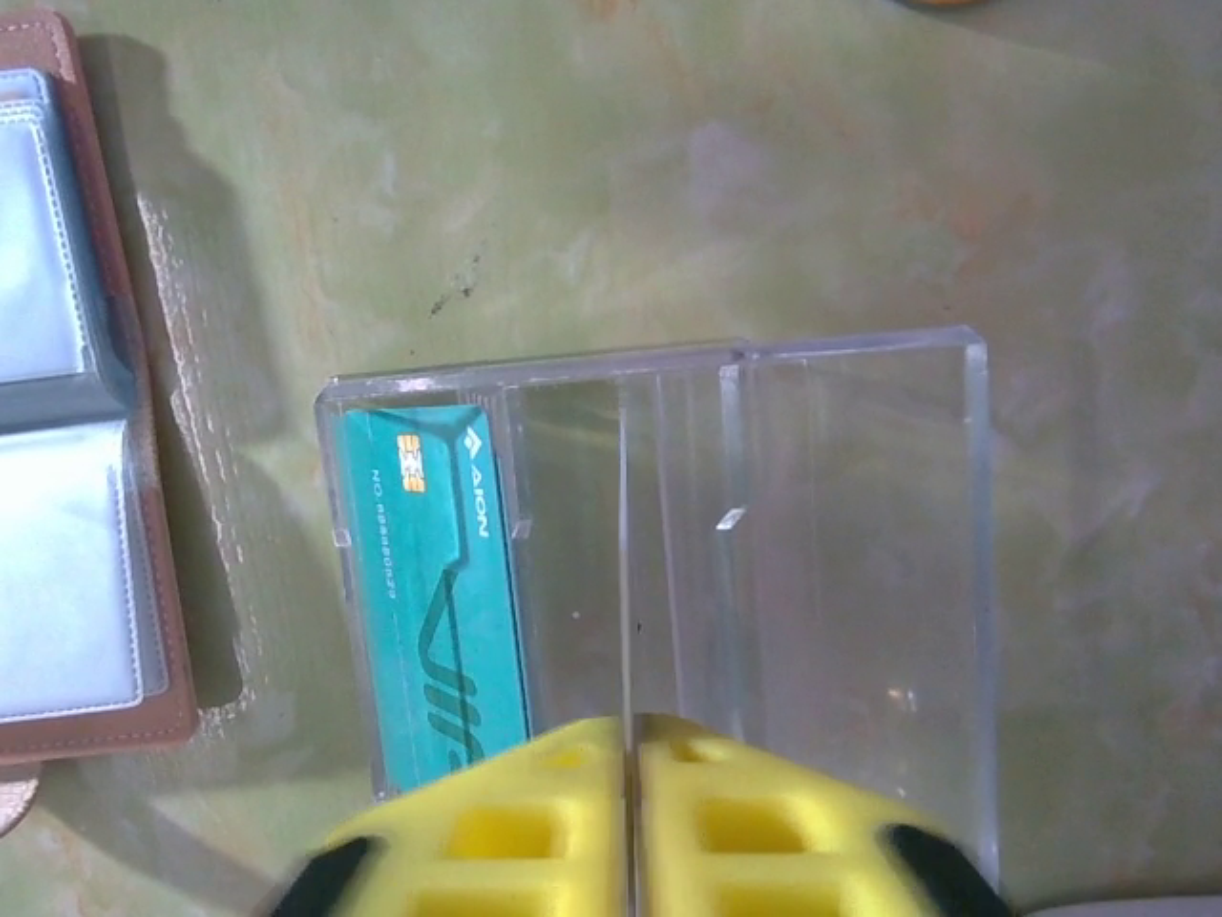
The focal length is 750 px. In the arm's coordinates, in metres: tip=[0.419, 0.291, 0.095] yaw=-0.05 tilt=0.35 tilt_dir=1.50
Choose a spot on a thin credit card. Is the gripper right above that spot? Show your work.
Thin credit card: at (430, 543)
Going straight down, the gripper lands at: (625, 590)
Offset right in the picture ≈ -0.036 m
Offset up in the picture ≈ 0.018 m
Picture right, in the arm's axes = (cos(yaw), sin(yaw)) = (cos(-0.05), sin(-0.05)) = (0.999, -0.050)
Picture up, in the arm's axes = (-sin(yaw), cos(yaw)) = (0.050, 0.999)
Move = offset right × picture right + offset up × picture up = -0.036 × (0.999, -0.050) + 0.018 × (0.050, 0.999) = (-0.035, 0.020) m
Target = tip + move = (0.419, 0.291) + (-0.035, 0.020) = (0.384, 0.311) m
Length of the move = √((-0.035)² + 0.020²) = 0.040 m
Lined up (within 0.02 m)? 0.040 ≥ 0.02, so no
